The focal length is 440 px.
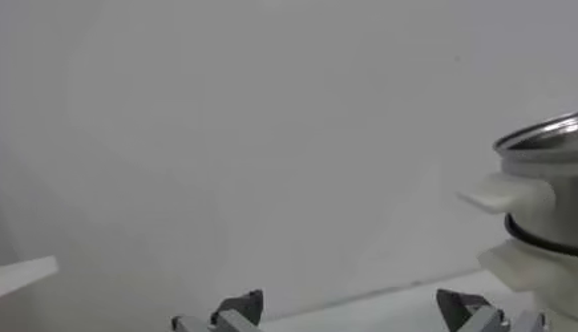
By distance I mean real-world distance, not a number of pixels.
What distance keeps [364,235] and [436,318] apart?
170 millimetres

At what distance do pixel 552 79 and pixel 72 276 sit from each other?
0.803 metres

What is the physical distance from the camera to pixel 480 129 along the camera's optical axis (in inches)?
24.85

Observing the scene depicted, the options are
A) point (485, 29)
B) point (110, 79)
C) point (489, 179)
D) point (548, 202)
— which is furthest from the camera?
point (110, 79)

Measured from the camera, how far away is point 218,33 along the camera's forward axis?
0.658 metres

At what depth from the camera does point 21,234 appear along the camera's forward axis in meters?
0.725

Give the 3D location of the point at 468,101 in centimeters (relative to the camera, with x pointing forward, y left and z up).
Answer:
(62.9, -26.5, 9.5)

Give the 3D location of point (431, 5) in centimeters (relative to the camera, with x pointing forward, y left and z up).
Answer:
(62.2, -20.4, 22.8)

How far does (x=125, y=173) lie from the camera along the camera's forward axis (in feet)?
2.281

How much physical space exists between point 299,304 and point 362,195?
0.203 meters

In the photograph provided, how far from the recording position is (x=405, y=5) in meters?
0.626

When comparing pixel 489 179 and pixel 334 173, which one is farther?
pixel 334 173

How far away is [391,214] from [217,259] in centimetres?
28.3

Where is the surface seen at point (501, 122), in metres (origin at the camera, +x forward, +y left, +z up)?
(0.626, -0.316, 0.064)

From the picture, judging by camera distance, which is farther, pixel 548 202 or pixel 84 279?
pixel 84 279

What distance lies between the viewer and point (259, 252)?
68.8cm

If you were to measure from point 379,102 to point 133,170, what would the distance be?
0.388 meters

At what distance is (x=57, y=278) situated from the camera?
0.727 metres

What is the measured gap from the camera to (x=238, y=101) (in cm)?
66.5

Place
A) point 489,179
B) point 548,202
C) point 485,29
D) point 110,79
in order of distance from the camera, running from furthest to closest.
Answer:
1. point 110,79
2. point 485,29
3. point 489,179
4. point 548,202

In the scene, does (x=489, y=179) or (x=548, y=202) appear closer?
(x=548, y=202)

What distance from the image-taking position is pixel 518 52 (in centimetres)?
61.4

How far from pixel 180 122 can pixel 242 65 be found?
5.00 inches
